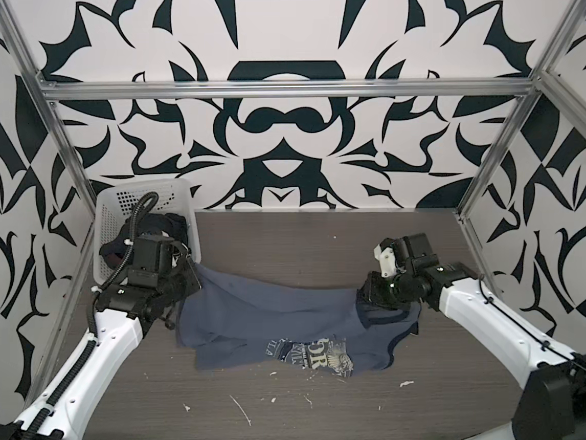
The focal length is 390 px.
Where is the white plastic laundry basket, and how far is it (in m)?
(114, 205), 1.170 m
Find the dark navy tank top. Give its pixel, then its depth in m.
(173, 226), 1.065 m
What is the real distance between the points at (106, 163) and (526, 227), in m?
1.166
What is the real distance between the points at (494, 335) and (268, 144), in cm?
77.2
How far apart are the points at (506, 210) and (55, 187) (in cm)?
124.5
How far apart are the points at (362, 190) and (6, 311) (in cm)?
100.8
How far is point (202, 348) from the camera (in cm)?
93.3
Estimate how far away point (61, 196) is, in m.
1.083
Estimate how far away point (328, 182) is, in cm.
121.0
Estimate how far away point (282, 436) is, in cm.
82.4
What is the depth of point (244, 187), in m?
1.218
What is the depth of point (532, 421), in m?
0.457
